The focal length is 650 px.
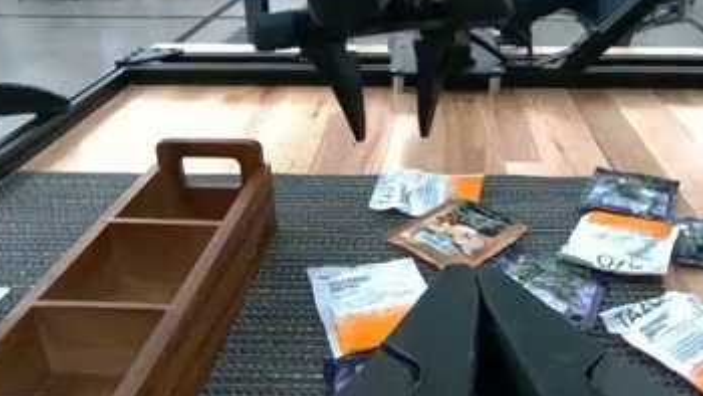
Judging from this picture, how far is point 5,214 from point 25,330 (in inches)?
9.16

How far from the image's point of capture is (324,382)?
1.067ft

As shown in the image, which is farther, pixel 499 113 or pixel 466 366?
pixel 499 113

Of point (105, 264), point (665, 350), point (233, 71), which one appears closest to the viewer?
point (665, 350)

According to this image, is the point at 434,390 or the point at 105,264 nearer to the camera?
the point at 434,390

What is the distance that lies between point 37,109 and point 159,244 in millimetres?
349

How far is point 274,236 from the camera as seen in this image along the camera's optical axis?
45.6 centimetres

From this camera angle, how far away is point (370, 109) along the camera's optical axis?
2.240 ft

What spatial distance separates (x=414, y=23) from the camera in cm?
44.4

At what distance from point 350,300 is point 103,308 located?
131 mm

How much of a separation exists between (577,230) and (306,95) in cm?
38.9

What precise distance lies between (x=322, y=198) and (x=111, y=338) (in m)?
0.22

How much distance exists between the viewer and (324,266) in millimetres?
420

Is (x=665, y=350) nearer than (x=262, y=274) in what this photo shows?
Yes

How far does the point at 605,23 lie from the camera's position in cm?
69.5

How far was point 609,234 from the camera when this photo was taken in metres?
0.42

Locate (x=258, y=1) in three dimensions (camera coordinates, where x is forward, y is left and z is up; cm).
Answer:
(178.5, 24.7, 53.1)

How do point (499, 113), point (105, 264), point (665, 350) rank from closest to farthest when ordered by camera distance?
point (665, 350), point (105, 264), point (499, 113)

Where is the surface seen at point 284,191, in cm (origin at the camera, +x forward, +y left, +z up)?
(52.0, 5.1, 0.5)

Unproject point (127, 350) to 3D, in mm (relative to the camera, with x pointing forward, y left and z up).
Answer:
(320, 104, -72)

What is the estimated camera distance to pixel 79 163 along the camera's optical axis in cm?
59.1

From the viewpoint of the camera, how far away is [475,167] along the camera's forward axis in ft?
1.77

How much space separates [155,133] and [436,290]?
596 millimetres
